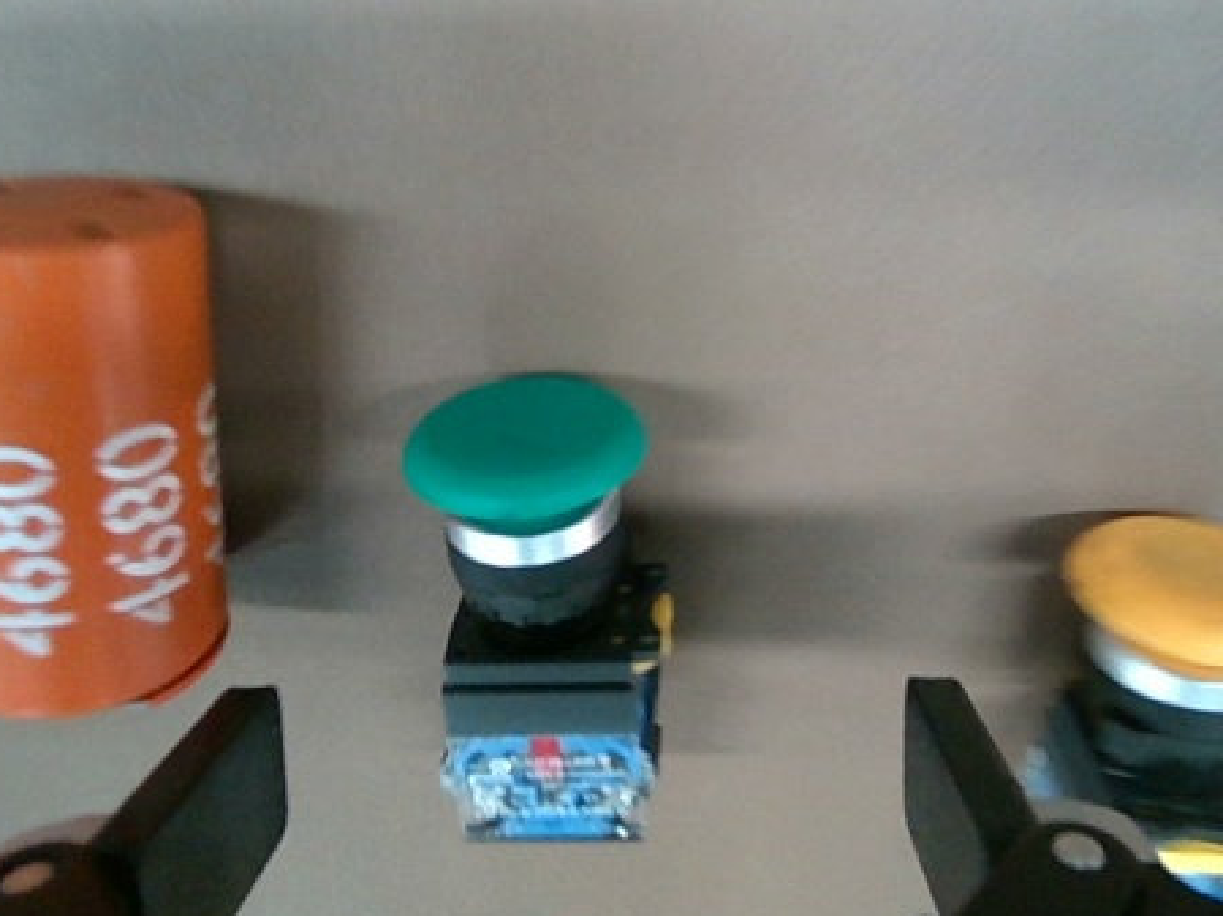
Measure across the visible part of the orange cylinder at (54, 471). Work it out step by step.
Actual size ≈ 8.4 cm
Opposite edges: (25, 180), (78, 712)
Apparent size = sqrt((78 - 25)^2 + (712 - 180)^2) = 535 px
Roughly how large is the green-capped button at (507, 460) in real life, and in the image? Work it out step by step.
Actual size ≈ 3.6 cm
Opposite edges: (429, 499), (624, 402)
Apparent size = sqrt((624 - 429)^2 + (499 - 402)^2) = 218 px
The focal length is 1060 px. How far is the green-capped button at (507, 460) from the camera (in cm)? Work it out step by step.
Distance from the camera = focal length * actual size / apparent size = 1060 * 3.6 / 218 = 17.5 cm
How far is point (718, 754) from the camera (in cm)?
21.2
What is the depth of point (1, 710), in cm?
16.3
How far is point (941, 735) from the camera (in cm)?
13.1
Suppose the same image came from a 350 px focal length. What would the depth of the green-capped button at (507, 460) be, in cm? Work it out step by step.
Distance from the camera = focal length * actual size / apparent size = 350 * 3.6 / 218 = 5.8 cm
